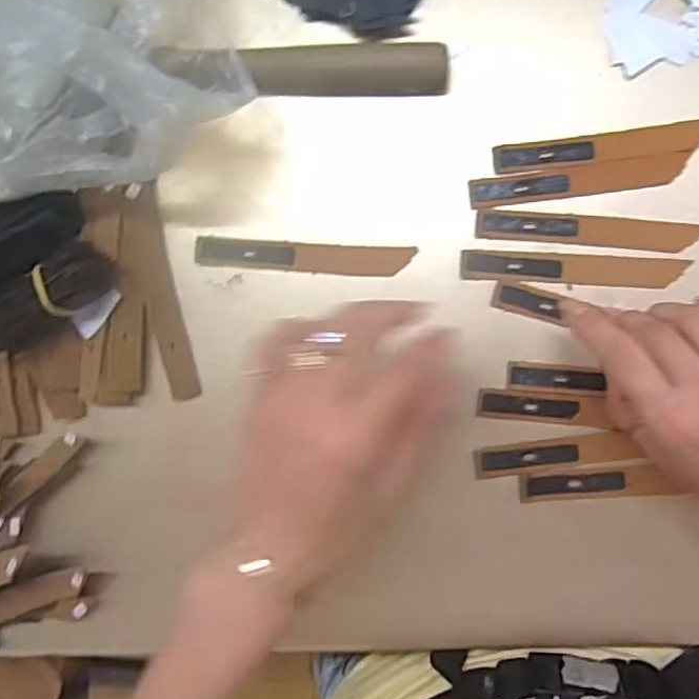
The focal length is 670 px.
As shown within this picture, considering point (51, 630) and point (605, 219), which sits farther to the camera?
point (51, 630)

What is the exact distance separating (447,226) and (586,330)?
0.10 meters

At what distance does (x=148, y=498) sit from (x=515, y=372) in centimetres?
22.0

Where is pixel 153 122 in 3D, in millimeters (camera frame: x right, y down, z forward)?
(-90, -108, 325)

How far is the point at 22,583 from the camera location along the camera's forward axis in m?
0.41

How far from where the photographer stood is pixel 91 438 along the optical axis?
16.10 inches

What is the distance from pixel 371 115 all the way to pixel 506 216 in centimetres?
10.0

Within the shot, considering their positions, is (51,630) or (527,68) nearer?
(527,68)

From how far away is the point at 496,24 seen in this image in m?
0.37

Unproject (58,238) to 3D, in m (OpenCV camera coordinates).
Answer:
(-0.155, -0.063, 0.389)

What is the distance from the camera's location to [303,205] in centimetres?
39.1

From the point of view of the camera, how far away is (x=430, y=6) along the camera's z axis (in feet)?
1.22

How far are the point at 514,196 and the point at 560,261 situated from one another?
0.04 metres

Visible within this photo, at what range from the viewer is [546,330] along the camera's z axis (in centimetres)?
36.4

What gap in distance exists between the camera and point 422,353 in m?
0.31

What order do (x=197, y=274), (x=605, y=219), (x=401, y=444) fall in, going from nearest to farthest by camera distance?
1. (x=401, y=444)
2. (x=605, y=219)
3. (x=197, y=274)

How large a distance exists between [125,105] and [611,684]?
0.38 meters

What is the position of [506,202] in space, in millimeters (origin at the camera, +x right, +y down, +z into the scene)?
(89, -84, 364)

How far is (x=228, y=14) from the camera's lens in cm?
38.5

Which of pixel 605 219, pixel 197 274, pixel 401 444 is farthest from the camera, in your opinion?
pixel 197 274

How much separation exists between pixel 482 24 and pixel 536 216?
117 millimetres

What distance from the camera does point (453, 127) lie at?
0.37 m

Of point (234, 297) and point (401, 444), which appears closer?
point (401, 444)
